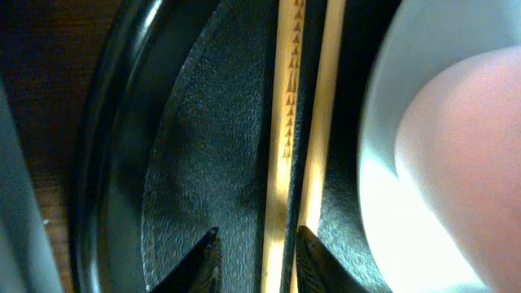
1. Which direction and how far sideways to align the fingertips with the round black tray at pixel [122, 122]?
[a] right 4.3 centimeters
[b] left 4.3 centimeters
b
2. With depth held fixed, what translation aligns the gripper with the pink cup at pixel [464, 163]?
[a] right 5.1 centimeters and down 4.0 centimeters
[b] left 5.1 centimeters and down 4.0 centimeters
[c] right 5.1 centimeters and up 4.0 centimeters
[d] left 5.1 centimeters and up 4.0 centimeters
c
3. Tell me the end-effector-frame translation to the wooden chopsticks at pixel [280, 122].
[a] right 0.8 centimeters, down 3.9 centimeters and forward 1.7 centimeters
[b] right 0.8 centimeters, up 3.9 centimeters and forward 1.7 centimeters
b
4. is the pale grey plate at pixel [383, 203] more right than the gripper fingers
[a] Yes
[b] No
a
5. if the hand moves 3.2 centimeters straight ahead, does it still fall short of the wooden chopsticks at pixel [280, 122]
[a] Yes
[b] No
b
